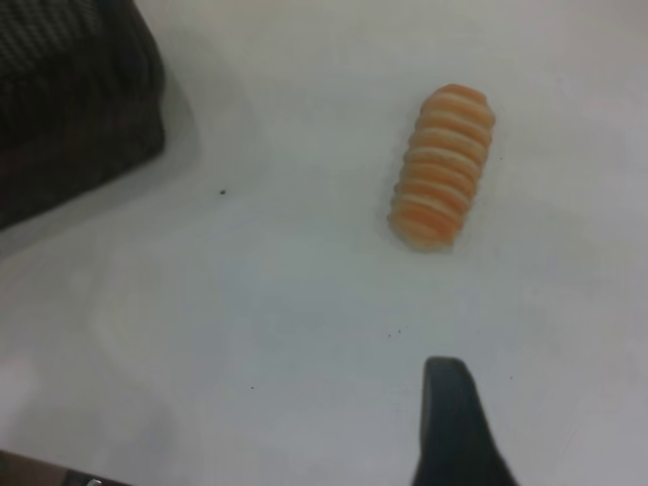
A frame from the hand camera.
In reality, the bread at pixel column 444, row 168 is 6.2 cm wide.
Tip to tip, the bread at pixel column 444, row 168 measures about 14.7 cm.
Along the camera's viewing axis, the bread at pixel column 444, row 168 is 48.2 cm out.
